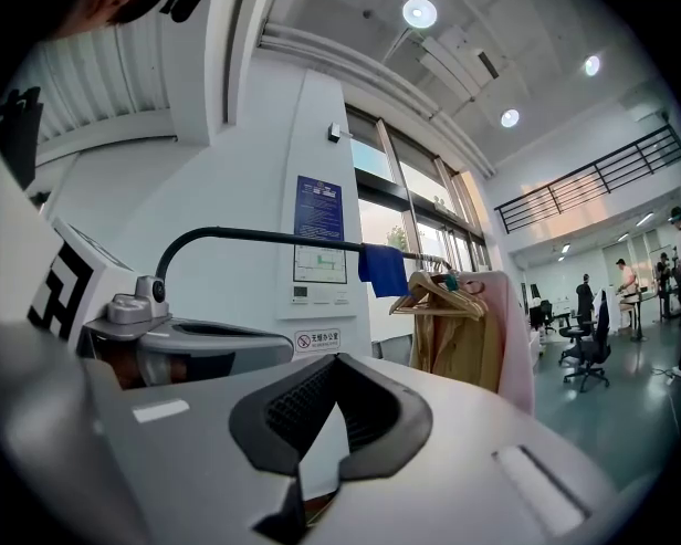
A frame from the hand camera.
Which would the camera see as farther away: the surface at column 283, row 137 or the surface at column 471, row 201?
I think the surface at column 471, row 201.
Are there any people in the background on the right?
Yes, several people are in the background on the right.
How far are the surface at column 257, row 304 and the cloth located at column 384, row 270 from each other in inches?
The distance is about 23 inches.
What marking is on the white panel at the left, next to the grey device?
A black-and-white blocky square pattern
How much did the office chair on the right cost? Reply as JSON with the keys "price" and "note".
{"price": null, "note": "The photo can't show what the chair cost."}
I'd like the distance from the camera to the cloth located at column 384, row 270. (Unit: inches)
Looks like 19 inches.
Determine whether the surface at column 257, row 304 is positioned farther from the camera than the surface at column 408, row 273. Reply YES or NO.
NO
